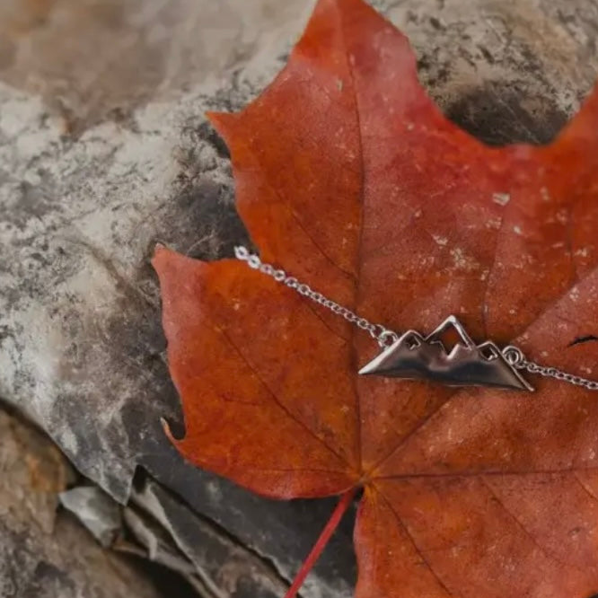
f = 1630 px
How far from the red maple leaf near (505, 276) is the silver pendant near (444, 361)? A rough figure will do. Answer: Taking depth into account, the silver pendant near (444, 361) and the red maple leaf near (505, 276) are 2 centimeters apart.
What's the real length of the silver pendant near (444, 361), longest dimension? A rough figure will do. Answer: At its longest, the silver pendant near (444, 361) measures roughly 3 centimeters.
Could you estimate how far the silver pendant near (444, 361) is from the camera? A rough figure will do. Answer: From the look of it, the silver pendant near (444, 361) is 31 centimeters from the camera.
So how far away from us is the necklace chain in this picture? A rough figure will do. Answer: From the viewpoint of this photo, the necklace chain is 31 centimeters away.
